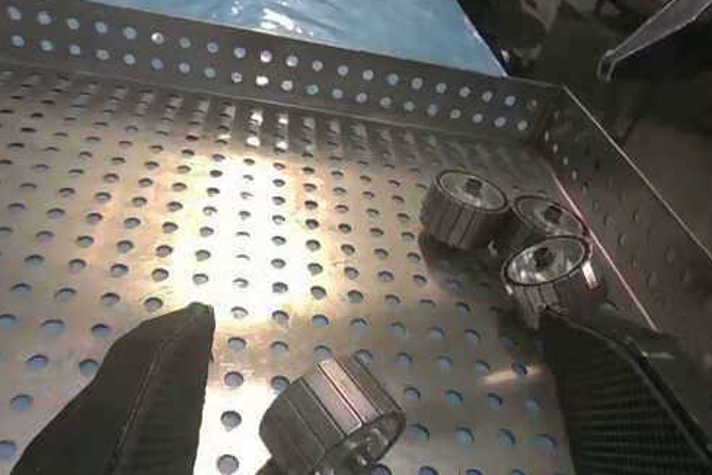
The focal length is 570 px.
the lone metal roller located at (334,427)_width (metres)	0.035
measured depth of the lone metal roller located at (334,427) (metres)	0.143
